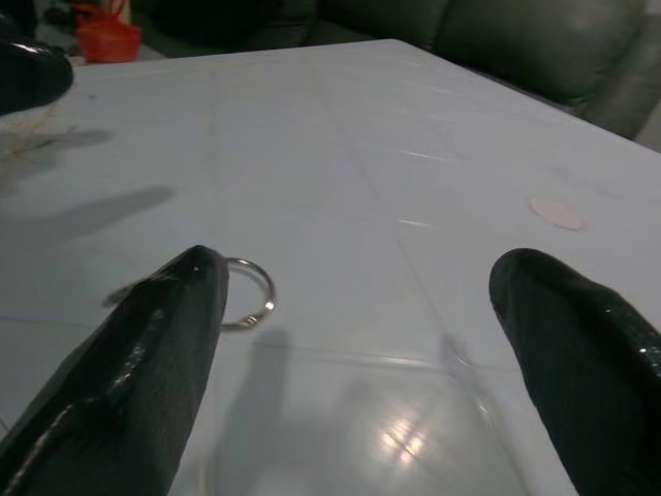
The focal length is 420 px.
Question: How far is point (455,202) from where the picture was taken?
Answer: 12.9 inches

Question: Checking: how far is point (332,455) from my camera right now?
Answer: 6.0 inches

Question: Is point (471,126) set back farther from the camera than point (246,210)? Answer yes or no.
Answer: yes

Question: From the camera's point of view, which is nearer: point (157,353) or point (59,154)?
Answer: point (157,353)

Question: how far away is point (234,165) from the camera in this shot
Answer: 11.4 inches

